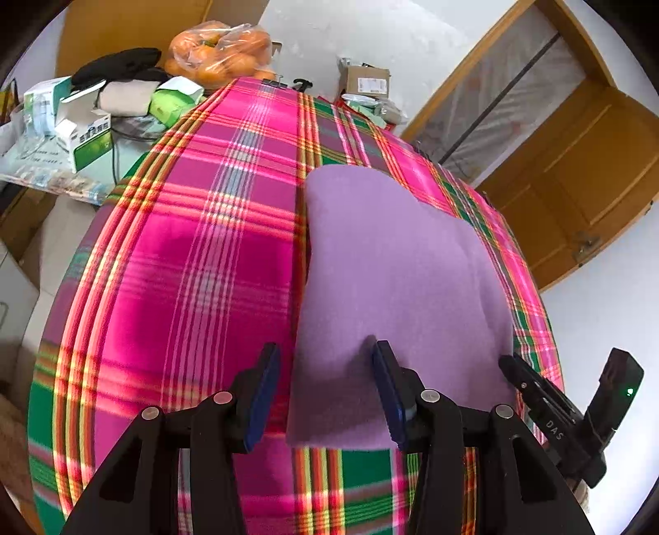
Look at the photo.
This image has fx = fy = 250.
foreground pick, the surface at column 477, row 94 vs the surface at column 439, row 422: the surface at column 439, row 422
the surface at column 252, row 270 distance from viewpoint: 161 mm
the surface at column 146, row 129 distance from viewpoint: 326 mm
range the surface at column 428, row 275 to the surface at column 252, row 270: 126 mm
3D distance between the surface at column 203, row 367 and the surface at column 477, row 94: 1834 mm
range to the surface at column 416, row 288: 169 mm
